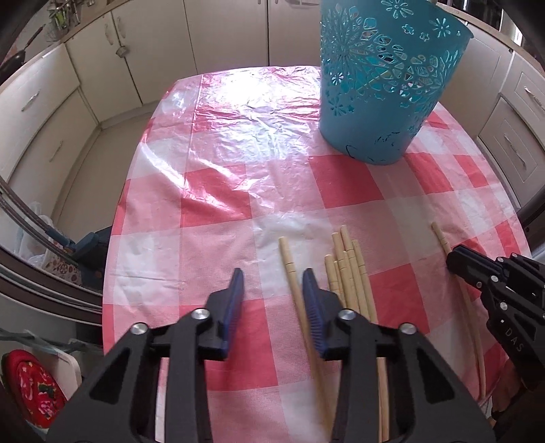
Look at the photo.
From the camera's point of view, how much farther is point (158, 58) than point (436, 238)? -> 0.549 m
please estimate depth for point (351, 329) -> 0.068 m
How far does the camera sit from point (249, 208)? -> 0.152 m
How much distance separates the camera from point (404, 238)? -> 0.139 m
Please tell me the depth of point (110, 256) as seen from the camera. -> 0.129 m
What is the true 3D distance from point (158, 58) to point (404, 238)? -> 1.189 m
What's the z-distance of point (274, 222) from the camera? -> 0.147 m
